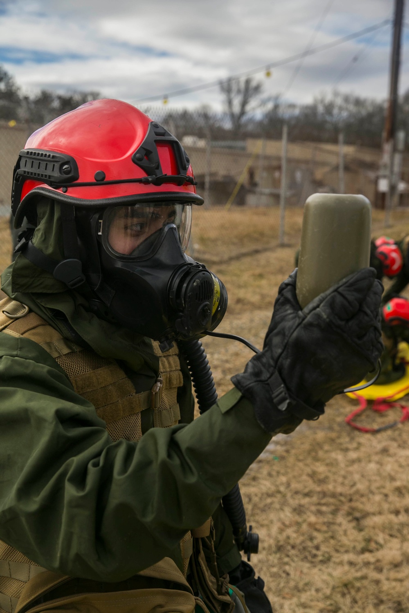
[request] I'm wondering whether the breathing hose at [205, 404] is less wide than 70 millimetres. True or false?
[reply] True.
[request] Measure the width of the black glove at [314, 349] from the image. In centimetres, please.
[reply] Approx. 12.4 centimetres.
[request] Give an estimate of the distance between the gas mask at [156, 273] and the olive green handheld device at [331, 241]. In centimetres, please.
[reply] Approx. 27.7 centimetres.
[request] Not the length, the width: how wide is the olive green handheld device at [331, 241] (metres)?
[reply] Approx. 0.085 metres.
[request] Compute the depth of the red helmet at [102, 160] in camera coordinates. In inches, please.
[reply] Approx. 45.4 inches.
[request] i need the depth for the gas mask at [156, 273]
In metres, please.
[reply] Approx. 1.128 metres.
